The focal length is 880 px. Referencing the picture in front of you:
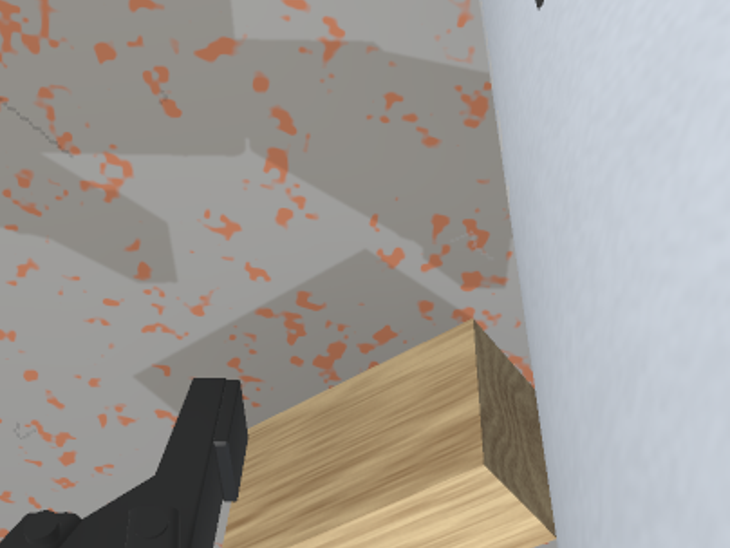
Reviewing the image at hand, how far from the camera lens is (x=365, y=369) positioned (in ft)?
0.612

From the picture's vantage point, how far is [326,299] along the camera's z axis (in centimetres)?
17.5

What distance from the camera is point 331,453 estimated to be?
6.94 inches

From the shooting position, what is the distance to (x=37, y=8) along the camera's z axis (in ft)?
0.453

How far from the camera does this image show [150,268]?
17.2 cm

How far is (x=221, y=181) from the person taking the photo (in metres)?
0.158

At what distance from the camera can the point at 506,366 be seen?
18.0 centimetres

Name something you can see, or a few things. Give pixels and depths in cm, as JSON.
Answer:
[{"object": "block", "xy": [389, 485], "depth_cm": 16.0}]
